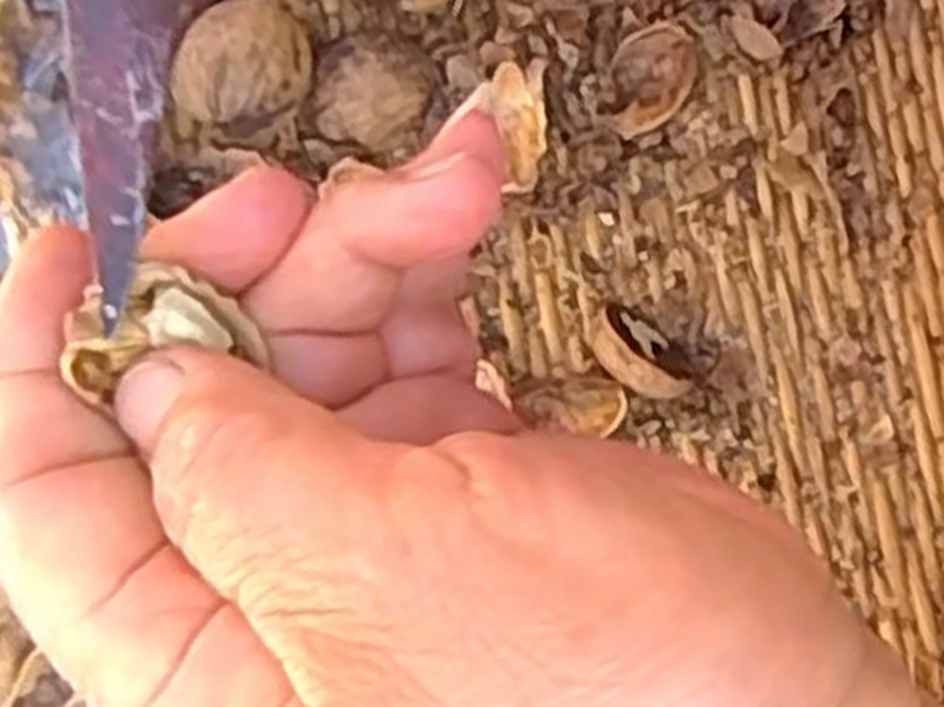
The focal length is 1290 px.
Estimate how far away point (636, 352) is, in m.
0.321
